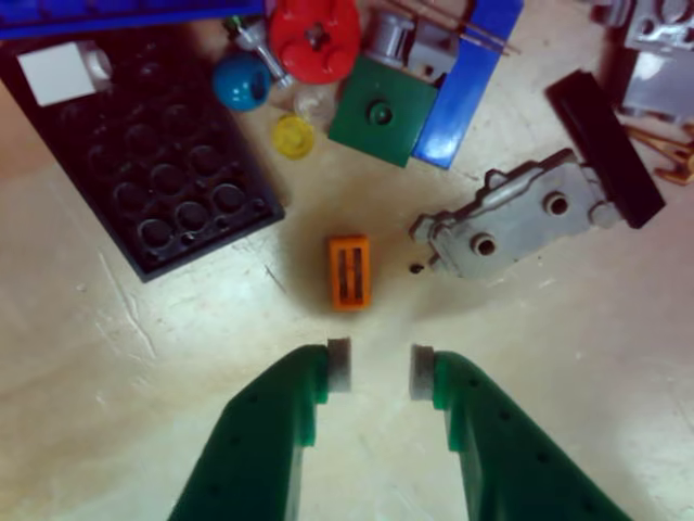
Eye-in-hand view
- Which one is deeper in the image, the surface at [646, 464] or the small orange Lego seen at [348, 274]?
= surface at [646, 464]
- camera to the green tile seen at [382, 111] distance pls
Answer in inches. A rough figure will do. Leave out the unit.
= 4
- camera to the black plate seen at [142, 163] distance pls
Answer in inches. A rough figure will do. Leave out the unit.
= 4
